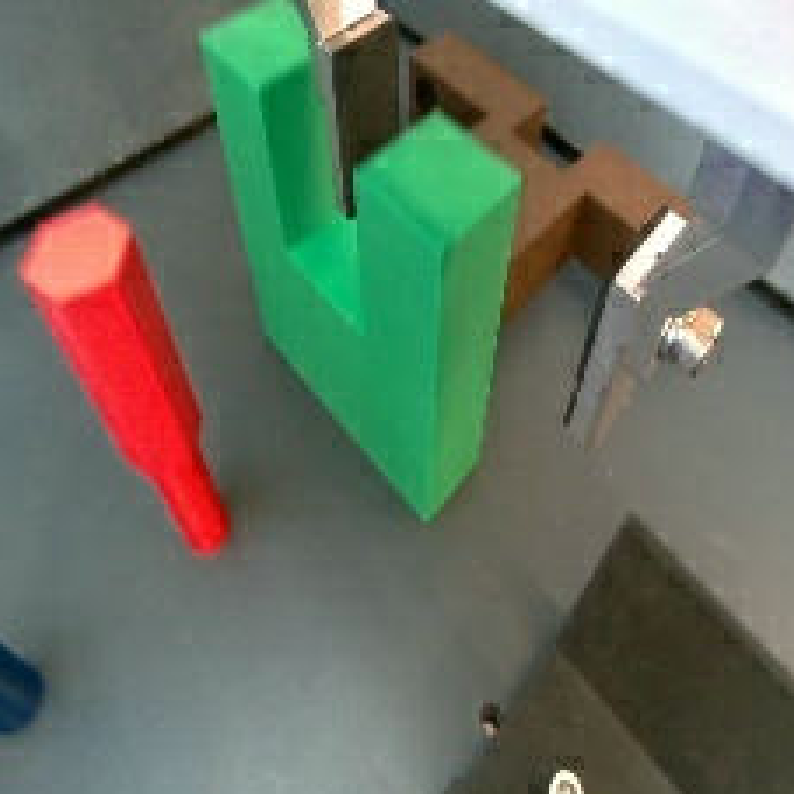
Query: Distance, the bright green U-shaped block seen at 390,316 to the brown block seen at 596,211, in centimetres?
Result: 13.7
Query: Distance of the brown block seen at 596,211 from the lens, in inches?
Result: 9.8
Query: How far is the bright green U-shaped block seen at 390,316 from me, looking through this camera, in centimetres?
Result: 15.3
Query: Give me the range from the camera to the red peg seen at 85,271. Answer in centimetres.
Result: 11.5
